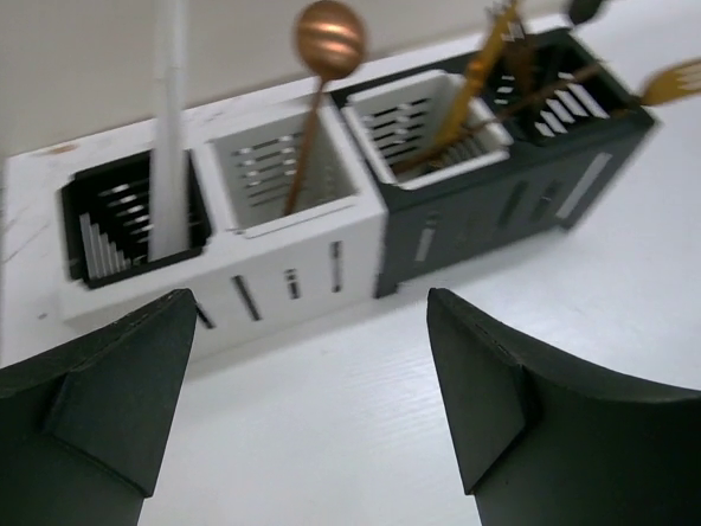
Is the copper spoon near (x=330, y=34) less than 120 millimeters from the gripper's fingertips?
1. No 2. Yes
1
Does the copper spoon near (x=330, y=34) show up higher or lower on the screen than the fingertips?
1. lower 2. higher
2
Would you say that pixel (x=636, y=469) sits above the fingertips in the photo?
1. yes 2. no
2
